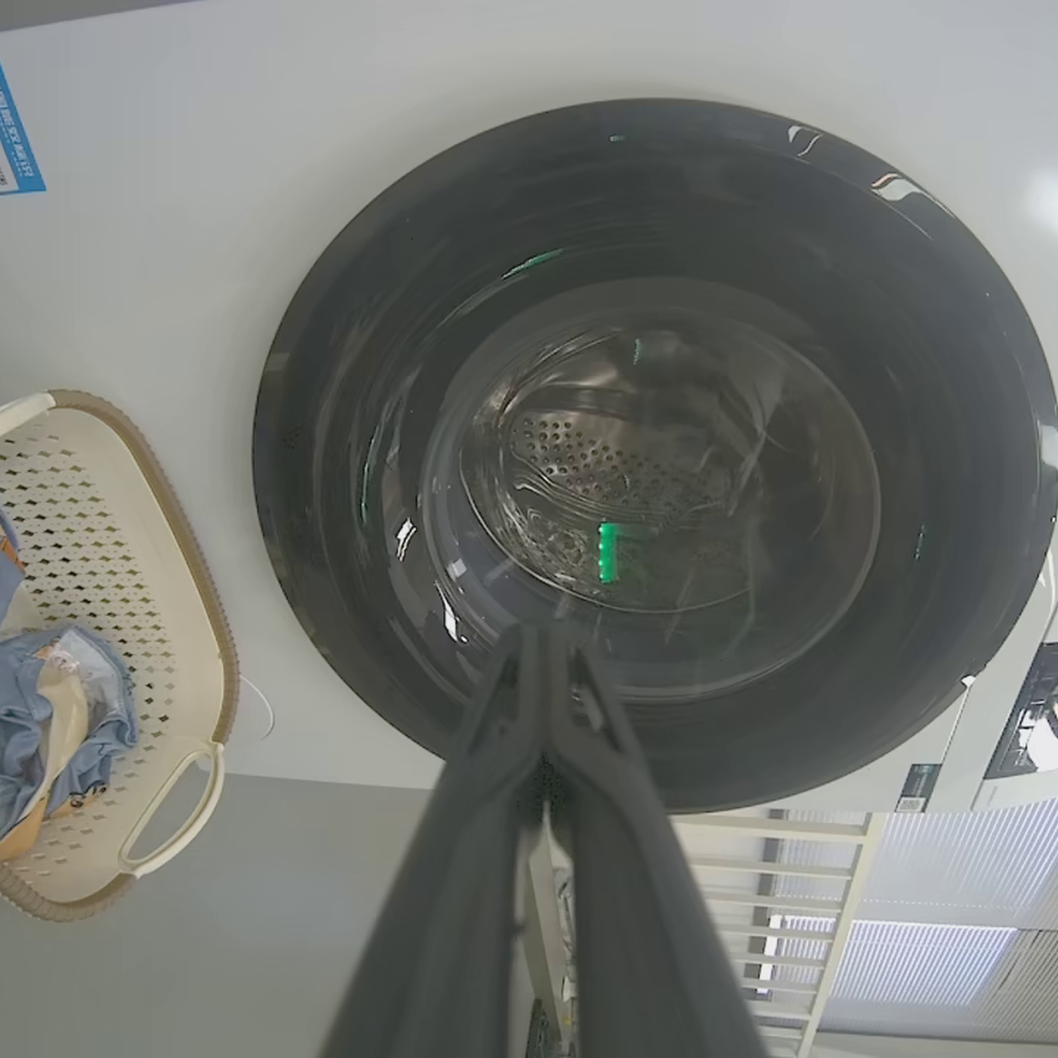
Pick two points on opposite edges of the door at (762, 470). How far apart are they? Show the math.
Physical size ≈ 45.0 cm
Edge pixels: (266, 359), (1051, 535)
Size in the image = √((1051 − 266)² + (535 − 359)²) = 804 px
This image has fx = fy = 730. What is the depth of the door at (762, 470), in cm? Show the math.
Distance from the camera = focal length × physical size / size in the image = 730 × 45.0 / 804 = 40.9 cm
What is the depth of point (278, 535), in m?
0.461
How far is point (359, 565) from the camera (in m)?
0.474
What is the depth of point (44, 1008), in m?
0.526
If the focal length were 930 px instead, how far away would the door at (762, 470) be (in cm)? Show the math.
Distance from the camera = focal length × physical size / size in the image = 930 × 45.0 / 804 = 52.1 cm
